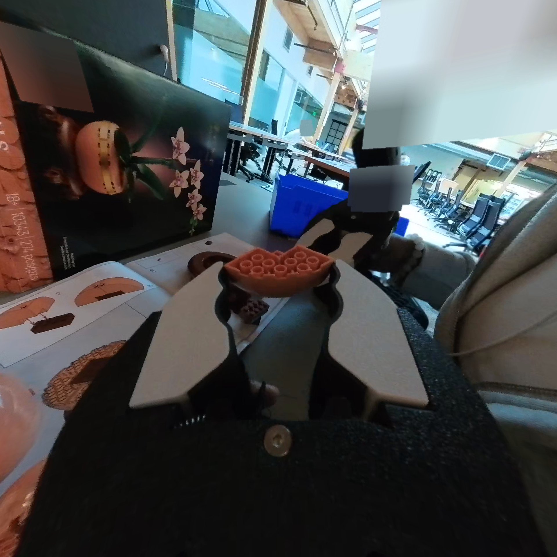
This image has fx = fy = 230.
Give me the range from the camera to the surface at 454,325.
The camera is separated from the surface at 454,325 by 9.0 in.

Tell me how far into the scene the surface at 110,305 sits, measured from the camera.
The camera is separated from the surface at 110,305 by 8.4 in.

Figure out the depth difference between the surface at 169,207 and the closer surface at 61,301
The offset in depth of the surface at 169,207 relative to the surface at 61,301 is 4.0 in.

